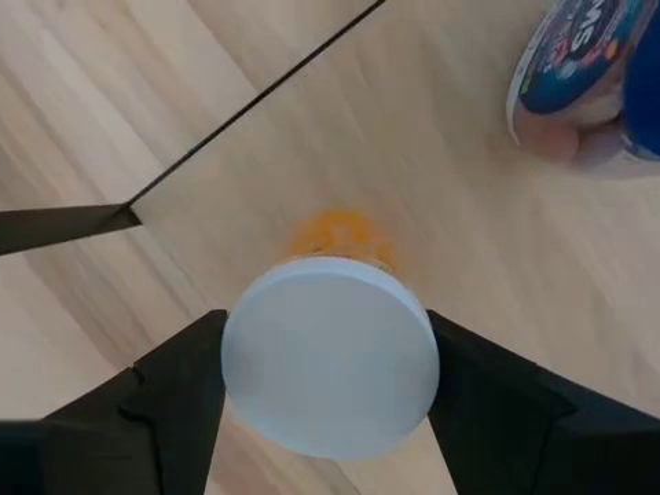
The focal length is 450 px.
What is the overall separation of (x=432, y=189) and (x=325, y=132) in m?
0.05

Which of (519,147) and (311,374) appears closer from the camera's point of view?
(311,374)

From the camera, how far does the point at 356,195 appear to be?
0.17 meters

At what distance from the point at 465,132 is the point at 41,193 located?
197 mm

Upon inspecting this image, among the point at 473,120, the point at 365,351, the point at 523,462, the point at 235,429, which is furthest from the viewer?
the point at 235,429

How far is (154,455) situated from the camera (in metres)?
0.06

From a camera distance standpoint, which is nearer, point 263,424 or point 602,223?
point 263,424

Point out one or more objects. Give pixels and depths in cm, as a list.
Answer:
- orange bottle (330, 345): 9.0 cm
- blue bottle (616, 69): 10.8 cm

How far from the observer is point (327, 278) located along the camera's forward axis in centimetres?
8.6

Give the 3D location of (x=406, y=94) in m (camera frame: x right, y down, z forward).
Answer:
(0.028, -0.057, 0.168)

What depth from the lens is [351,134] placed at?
0.554 feet

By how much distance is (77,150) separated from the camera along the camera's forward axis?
205mm

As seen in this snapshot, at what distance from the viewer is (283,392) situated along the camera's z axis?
3.64 inches

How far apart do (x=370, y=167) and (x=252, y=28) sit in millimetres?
94

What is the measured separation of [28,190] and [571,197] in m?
0.24

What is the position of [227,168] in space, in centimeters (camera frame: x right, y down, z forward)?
(-4.0, -3.0, 16.8)

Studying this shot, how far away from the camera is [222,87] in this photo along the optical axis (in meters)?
0.21

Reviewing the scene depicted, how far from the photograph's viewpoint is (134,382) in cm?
6.5
